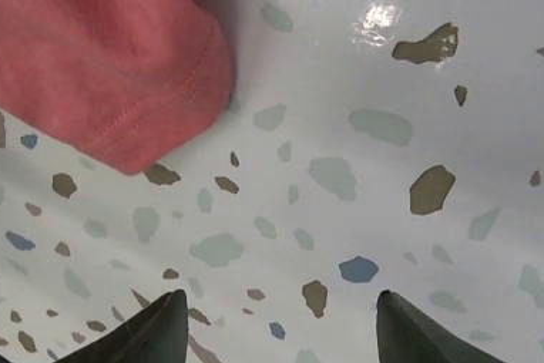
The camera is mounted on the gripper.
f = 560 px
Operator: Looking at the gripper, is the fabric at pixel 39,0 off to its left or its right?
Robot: left
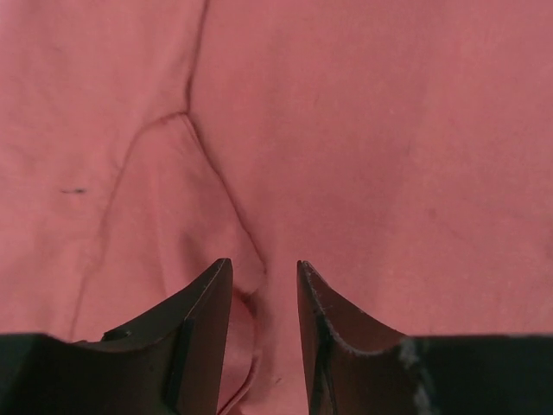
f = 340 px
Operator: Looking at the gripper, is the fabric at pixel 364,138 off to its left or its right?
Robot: right
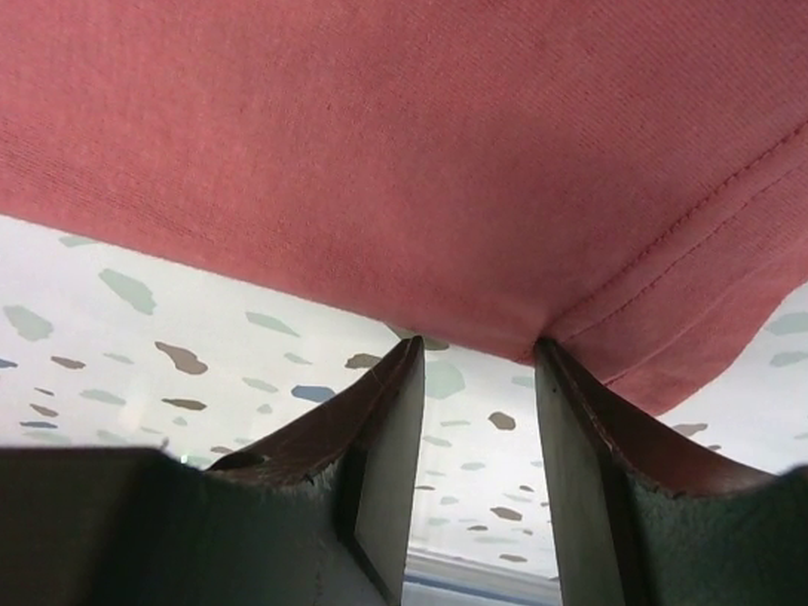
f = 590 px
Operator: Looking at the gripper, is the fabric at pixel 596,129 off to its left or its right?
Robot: right
